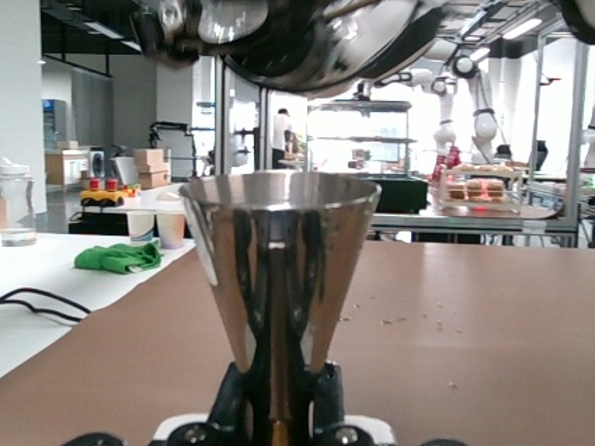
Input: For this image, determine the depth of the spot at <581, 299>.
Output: about 0.920m
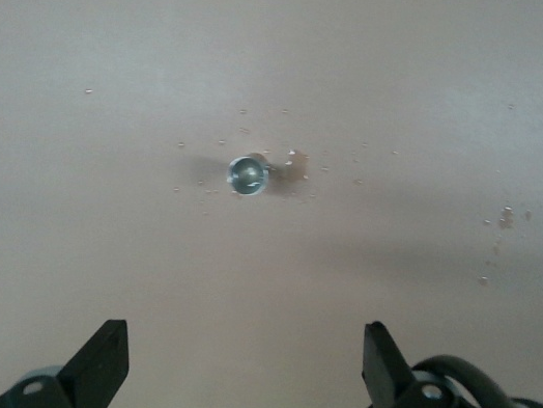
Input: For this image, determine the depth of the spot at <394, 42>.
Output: about 0.570m
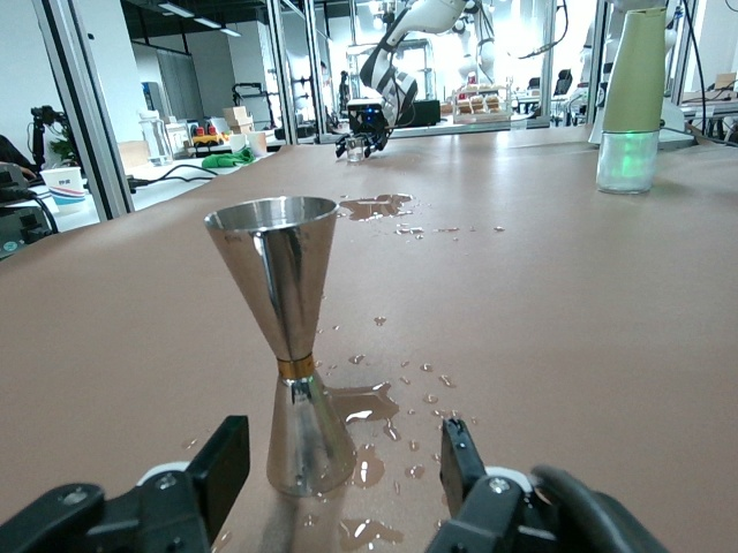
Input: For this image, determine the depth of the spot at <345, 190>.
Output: about 0.827m
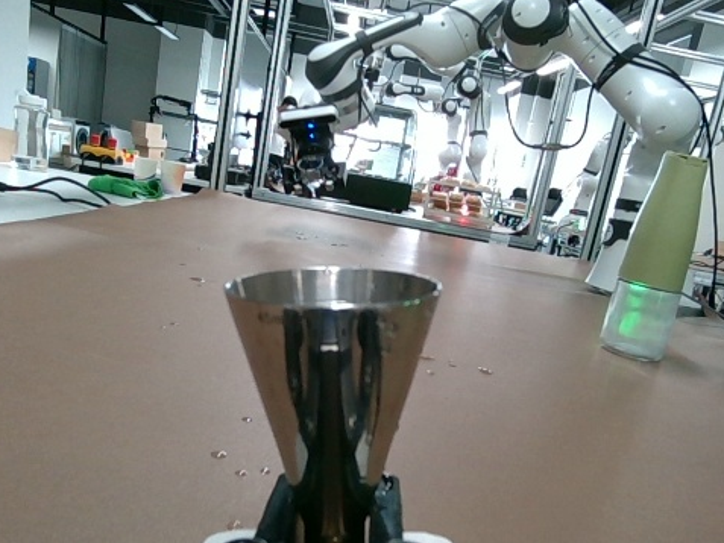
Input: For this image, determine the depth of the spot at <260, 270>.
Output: about 0.776m
